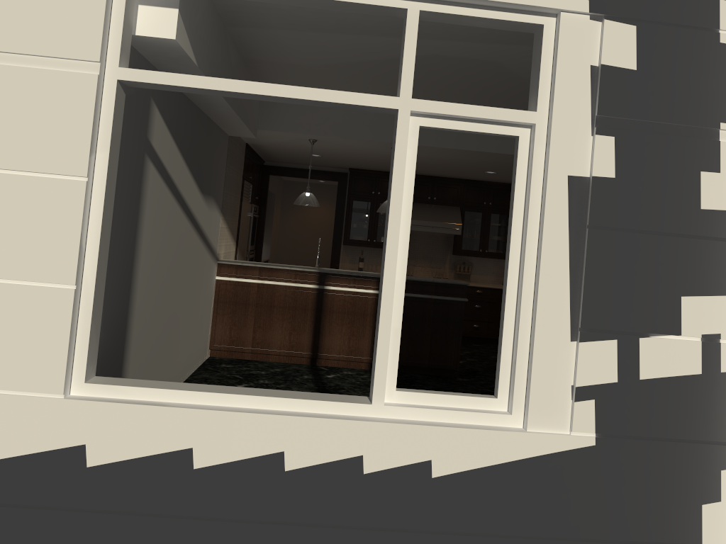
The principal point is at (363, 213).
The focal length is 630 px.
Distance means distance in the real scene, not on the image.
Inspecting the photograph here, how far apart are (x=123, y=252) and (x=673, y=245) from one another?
3.15 meters

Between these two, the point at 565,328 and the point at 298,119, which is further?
the point at 298,119

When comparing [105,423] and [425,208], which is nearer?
[105,423]

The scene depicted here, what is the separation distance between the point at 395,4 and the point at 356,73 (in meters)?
2.49

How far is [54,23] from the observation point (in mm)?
3101

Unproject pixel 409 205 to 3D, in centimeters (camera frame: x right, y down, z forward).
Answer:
(25, -4, 333)

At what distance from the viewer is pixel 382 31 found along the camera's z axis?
4.53 metres

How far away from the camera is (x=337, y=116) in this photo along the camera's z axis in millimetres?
7052

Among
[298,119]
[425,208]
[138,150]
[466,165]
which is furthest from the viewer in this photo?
[425,208]

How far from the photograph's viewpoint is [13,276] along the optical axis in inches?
120

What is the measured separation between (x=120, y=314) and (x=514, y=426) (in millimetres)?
2422

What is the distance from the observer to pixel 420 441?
3.15 m

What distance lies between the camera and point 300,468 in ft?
10.2

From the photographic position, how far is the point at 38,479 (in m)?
3.03

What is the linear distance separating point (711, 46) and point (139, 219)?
3524mm

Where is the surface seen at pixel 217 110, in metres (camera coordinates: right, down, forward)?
(-1.27, -0.90, 5.47)

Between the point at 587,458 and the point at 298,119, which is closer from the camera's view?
the point at 587,458

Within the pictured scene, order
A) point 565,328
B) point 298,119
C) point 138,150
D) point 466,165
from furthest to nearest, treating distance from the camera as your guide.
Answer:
point 466,165
point 298,119
point 138,150
point 565,328

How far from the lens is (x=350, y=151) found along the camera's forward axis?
8107 millimetres

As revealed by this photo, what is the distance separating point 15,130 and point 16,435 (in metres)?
1.48

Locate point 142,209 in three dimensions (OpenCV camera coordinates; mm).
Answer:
(-1453, -24, 4131)

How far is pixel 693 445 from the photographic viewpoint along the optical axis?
3273 mm

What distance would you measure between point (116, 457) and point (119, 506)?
0.77 feet
